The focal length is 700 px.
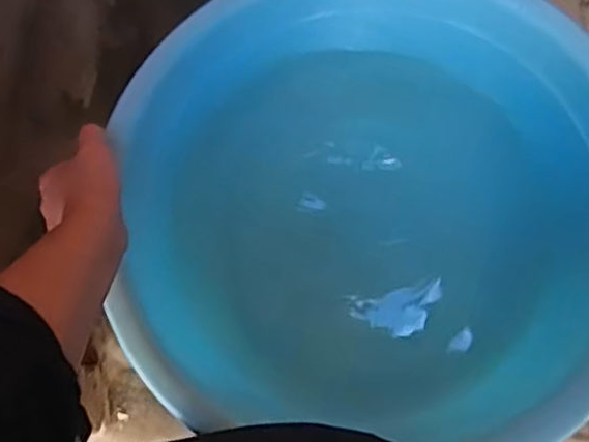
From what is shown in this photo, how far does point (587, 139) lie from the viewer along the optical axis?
0.58 metres

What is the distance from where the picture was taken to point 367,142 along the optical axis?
65.9 cm

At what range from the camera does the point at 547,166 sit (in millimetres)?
606

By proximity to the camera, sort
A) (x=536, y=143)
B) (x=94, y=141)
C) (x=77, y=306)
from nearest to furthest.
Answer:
(x=77, y=306), (x=94, y=141), (x=536, y=143)

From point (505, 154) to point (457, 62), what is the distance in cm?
9.2

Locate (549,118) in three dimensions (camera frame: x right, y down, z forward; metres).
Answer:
(0.213, -0.088, 0.604)

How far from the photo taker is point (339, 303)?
0.66m

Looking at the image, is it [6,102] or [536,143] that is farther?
[6,102]

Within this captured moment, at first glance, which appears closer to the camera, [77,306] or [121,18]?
[77,306]

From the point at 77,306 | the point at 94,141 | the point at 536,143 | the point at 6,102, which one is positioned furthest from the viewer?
the point at 6,102

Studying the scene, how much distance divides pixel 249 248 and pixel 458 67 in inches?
9.76

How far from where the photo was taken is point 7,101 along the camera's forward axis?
1.20 m

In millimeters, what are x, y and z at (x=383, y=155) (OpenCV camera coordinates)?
(82, -63, 659)

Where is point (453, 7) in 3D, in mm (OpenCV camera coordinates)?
(138, -188, 614)

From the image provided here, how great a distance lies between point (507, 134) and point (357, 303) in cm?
20.1

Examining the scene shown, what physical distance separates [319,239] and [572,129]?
0.24 metres

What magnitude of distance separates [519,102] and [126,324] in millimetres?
379

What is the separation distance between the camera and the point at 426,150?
64.8 centimetres

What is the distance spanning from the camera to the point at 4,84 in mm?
1198

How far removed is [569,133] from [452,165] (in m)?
0.10

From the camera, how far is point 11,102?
3.930 ft

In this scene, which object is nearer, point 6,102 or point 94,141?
point 94,141

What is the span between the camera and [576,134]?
0.59 m
